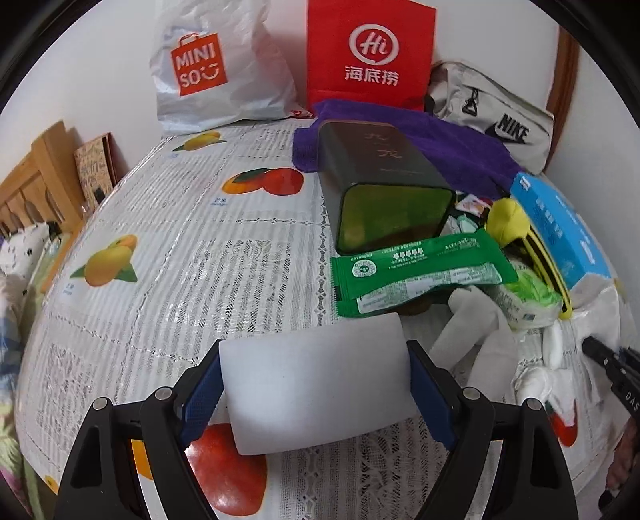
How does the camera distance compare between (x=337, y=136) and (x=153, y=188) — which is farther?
(x=153, y=188)

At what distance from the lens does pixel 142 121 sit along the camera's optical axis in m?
0.416

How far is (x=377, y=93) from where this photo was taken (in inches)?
13.51

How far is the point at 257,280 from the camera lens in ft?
0.525

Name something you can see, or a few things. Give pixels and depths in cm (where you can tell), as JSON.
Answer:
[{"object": "snack packet", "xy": [416, 272], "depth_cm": 14.7}, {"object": "towel", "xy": [460, 148], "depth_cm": 31.6}, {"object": "pouch", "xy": [500, 120]}, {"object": "white foam block", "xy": [316, 376], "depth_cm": 9.5}, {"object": "tin", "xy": [384, 188], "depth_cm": 13.1}, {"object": "counter", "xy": [180, 260], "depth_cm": 16.8}]

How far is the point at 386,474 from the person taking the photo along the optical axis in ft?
0.297

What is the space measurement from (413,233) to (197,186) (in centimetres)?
21.8

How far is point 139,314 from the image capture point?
0.137 metres

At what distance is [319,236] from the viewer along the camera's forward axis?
18.6 cm

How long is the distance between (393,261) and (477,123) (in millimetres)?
424

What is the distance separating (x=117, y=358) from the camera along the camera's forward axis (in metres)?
0.116

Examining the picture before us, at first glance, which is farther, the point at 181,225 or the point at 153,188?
the point at 153,188

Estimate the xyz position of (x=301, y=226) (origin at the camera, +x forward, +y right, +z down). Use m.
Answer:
(0.192, -0.011, -0.041)

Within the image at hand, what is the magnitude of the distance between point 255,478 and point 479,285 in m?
0.166

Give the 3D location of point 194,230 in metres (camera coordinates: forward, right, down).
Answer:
(0.188, -0.103, -0.040)

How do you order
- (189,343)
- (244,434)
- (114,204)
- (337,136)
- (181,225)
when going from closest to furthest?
1. (244,434)
2. (189,343)
3. (337,136)
4. (181,225)
5. (114,204)

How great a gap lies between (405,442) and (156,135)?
0.739 metres

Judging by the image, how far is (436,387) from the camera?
72 millimetres
